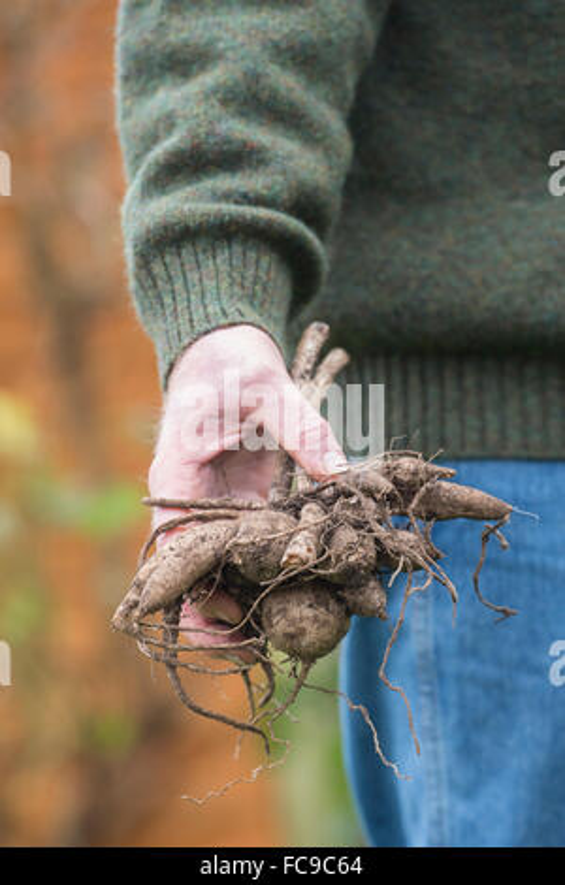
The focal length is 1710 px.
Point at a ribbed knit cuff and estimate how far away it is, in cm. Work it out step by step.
Position in the image: (209, 292)
Endpoints: (136, 305), (290, 277)
Size in the image = √((290 − 136)² + (305 − 277)²) = 157 px
Real size ≈ 8.8 cm
Distance = focal length × real size ÷ size in the image = 1710 × 8.8 ÷ 157 = 95.8 cm
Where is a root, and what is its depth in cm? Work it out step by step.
Position in the image: (296, 569)
Endpoints: (161, 663), (447, 467)
Size in the image = √((447 − 161)² + (663 − 467)²) = 347 px
Real size ≈ 18.5 cm
Distance = focal length × real size ÷ size in the image = 1710 × 18.5 ÷ 347 = 91.2 cm
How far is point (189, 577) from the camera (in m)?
0.899
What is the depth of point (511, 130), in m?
1.069
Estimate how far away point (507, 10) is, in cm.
104.9
